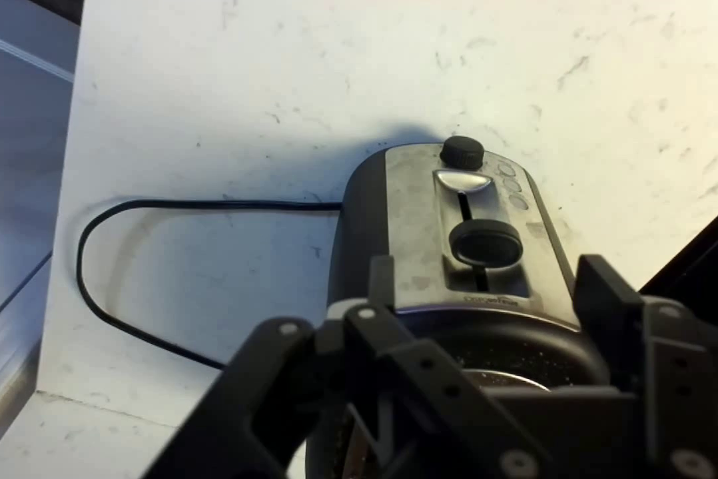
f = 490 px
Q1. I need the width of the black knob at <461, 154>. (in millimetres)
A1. 27 millimetres.

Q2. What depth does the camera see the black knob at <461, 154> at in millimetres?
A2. 314 millimetres.

